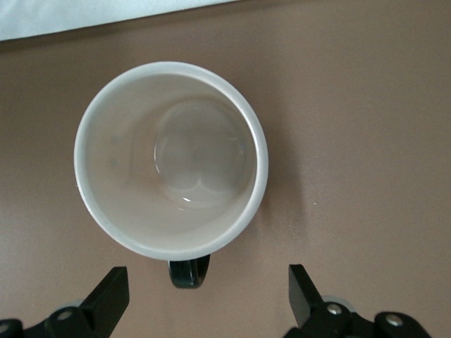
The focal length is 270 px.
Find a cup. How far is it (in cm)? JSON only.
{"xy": [171, 151], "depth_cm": 21.6}
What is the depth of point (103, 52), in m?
0.212
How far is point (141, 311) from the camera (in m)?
0.232
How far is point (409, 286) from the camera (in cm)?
21.0
